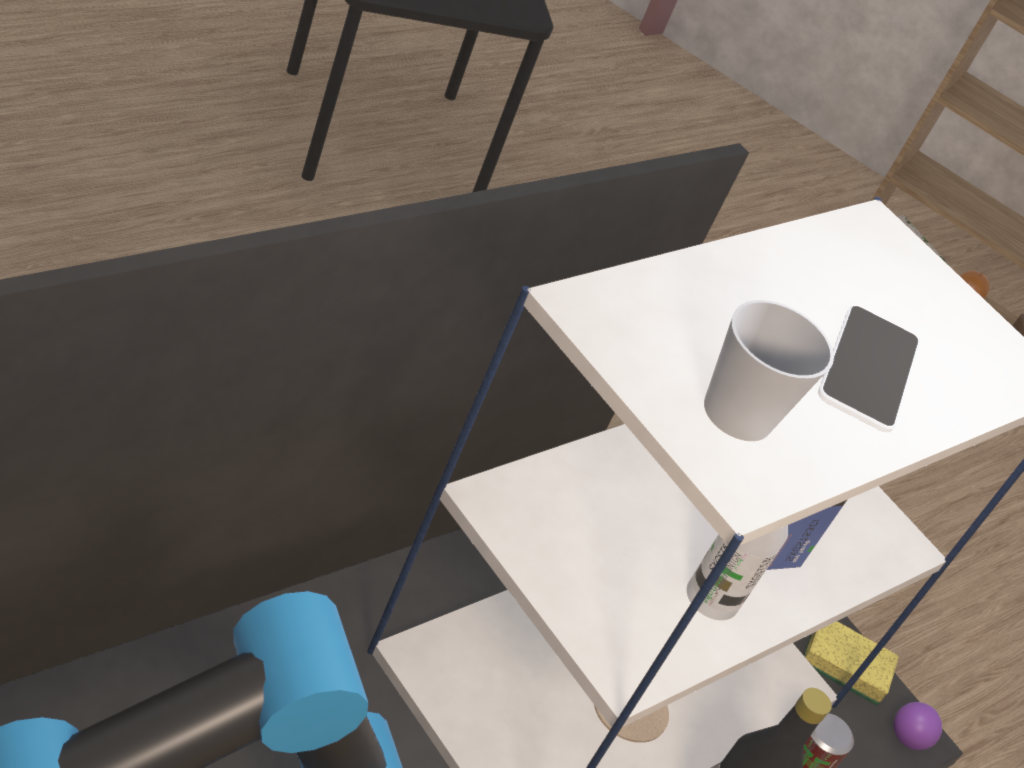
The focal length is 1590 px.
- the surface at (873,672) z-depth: 1.95 meters
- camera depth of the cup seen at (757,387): 1.30 meters
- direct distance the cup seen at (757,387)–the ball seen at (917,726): 0.76 meters
